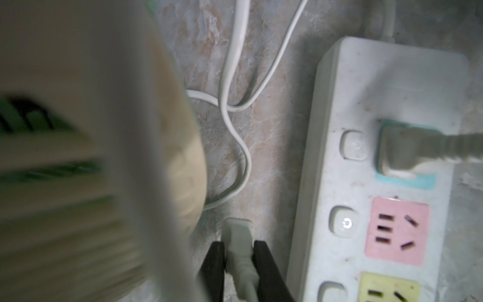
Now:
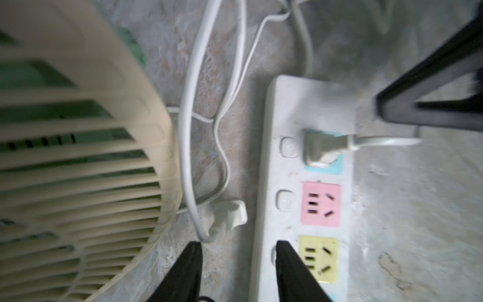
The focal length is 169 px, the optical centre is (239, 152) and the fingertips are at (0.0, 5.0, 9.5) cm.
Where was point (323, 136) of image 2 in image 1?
[416, 132]
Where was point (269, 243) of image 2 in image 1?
[316, 279]
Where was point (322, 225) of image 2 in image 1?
[396, 261]
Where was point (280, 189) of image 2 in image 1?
[337, 204]
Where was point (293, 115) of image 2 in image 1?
[364, 98]
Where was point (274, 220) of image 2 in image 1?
[326, 247]
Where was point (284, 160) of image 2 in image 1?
[345, 163]
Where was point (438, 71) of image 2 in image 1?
out of view
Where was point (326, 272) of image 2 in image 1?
out of view
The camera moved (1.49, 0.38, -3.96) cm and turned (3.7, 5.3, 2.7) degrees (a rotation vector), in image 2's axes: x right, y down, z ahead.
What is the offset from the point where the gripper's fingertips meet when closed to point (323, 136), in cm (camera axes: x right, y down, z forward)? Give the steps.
Same point in image 1: (416, 132)
Lens distortion: small
Without the rotation = (416, 132) rotated by (-3.7, -5.3, -2.7) degrees = (384, 137)
Parallax in x = 384 - 323 = 61 px
Pixels from centre = 384 - 239 = 145 px
Depth = (focal length · move right - pixels from centre · move ahead) / parallax = (169 · 1.49 - 145 · (-3.96)) / 61 = (251.81 - (-574.2)) / 61 = 826.01 / 61 = 13.5 cm
Right of the camera = (x - centre x) · depth / focal length = (323 - 239) · 13.5 / 169 = 6.7 cm
Down from the camera = (y - centre y) · depth / focal length = (136 - 152) · 13.5 / 169 = -1.3 cm
Offset = (right, down, depth) - fingertips = (6.7, -1.3, 13.5) - (0.0, 5.0, 9.5) = (6.7, -6.3, 4.0) cm
Between the fingers? no
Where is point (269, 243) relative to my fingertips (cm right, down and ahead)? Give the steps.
Same point in image 1: (316, 279)
Lens distortion: small
Without the rotation = (316, 279) rotated by (-3.7, -5.3, -2.7) degrees = (307, 288)
Parallax in y = 288 - 243 = 45 px
Pixels from centre = 288 - 152 = 136 px
Depth = (focal length · move down - pixels from centre · move ahead) / parallax = (169 · 0.38 - 136 · (-3.96)) / 45 = (64.22 - (-538.56)) / 45 = 602.78 / 45 = 13.4 cm
Right of the camera ≈ 2.4 cm
Down from the camera ≈ 6.8 cm
Offset = (right, down, depth) - fingertips = (2.4, 6.8, 13.4) - (0.0, 5.0, 9.5) = (2.4, 1.8, 3.9) cm
Between the fingers? no
